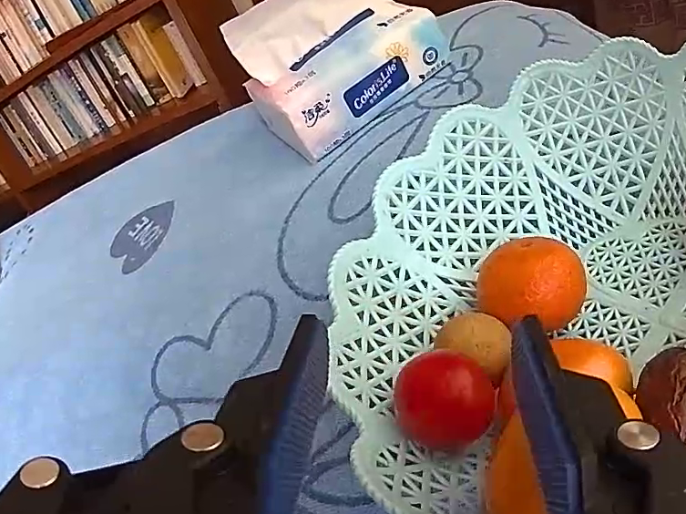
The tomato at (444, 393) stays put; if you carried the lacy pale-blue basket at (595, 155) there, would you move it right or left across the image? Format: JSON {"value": "left"}
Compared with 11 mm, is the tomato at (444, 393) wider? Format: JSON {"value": true}
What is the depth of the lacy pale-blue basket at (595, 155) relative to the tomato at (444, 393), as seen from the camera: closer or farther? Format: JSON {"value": "farther"}
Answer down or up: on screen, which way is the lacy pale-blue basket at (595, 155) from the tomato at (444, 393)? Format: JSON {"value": "up"}
